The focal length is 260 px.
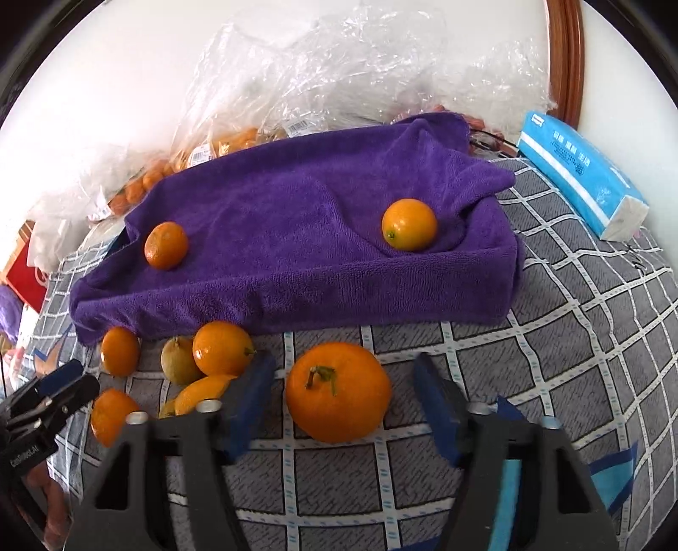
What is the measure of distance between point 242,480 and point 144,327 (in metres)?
0.119

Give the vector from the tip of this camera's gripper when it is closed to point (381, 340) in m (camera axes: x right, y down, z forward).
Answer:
(0.018, -0.010, 0.003)

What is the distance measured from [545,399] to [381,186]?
202 millimetres

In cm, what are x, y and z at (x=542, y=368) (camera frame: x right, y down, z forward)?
(10.3, 4.1, 10.2)

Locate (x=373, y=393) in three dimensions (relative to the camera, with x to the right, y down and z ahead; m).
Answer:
(0.011, 0.038, 0.090)

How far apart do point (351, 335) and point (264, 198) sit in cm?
16.4

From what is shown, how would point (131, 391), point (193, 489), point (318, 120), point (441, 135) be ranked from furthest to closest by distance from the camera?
point (318, 120)
point (441, 135)
point (131, 391)
point (193, 489)

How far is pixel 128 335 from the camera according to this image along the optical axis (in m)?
0.135

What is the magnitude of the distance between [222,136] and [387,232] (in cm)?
30.4

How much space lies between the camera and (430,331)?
13.0cm

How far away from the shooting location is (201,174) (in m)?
0.257

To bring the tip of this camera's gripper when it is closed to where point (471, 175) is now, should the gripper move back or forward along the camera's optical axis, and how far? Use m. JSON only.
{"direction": "forward", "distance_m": 0.021}

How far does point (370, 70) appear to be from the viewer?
213 mm

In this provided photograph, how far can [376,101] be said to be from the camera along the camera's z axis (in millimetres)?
246

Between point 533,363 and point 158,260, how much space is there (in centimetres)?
26.4

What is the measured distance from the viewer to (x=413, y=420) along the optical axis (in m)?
0.105

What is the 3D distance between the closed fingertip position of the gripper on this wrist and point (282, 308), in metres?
0.041

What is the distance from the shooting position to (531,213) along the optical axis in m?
0.176

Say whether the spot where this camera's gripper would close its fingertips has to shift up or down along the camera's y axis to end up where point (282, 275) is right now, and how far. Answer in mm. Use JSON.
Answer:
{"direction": "up", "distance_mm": 43}

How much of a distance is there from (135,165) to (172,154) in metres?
0.069

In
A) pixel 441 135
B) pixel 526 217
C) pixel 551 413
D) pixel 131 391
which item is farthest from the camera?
pixel 441 135

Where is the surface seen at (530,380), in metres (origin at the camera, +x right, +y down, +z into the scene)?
(0.095, 0.046, 0.101)

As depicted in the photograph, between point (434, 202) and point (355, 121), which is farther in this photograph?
point (355, 121)

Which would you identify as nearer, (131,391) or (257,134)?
(131,391)

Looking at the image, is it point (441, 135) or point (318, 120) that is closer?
point (441, 135)

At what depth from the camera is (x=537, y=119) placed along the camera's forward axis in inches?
6.94

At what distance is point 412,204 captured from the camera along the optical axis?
149mm
